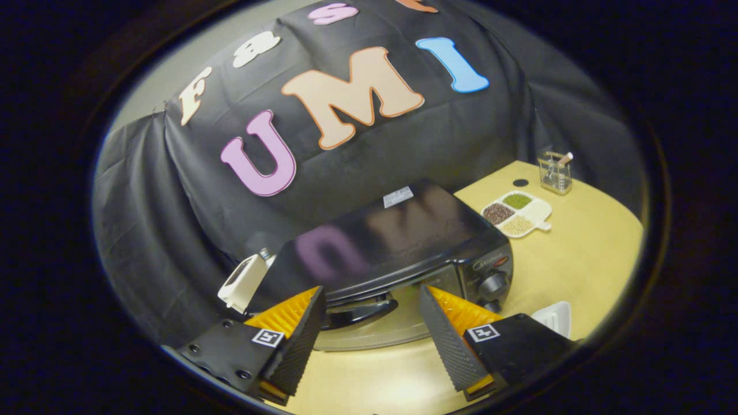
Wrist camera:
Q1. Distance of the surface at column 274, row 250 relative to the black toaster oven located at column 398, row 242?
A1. Approximately 70.0 centimeters.

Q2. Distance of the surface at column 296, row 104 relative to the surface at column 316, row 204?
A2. Approximately 39.8 centimeters.

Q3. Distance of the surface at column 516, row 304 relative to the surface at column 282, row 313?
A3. Approximately 33.4 centimeters.

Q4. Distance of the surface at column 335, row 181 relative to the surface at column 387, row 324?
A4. Approximately 51.1 centimeters.

